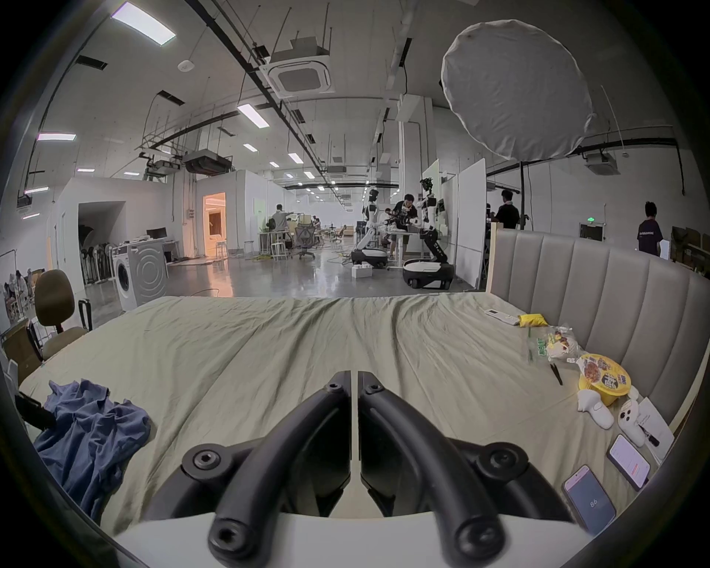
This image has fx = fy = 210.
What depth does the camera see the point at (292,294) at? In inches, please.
Close to 109.9 in.
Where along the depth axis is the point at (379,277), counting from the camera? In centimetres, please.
344.5 cm.
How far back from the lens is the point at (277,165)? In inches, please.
It's roughly 272.8 in from the lens.
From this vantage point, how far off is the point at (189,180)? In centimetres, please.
537.3 cm from the camera.
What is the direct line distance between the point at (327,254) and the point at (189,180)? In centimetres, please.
592.6 cm or so.
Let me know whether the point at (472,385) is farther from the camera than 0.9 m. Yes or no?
No.
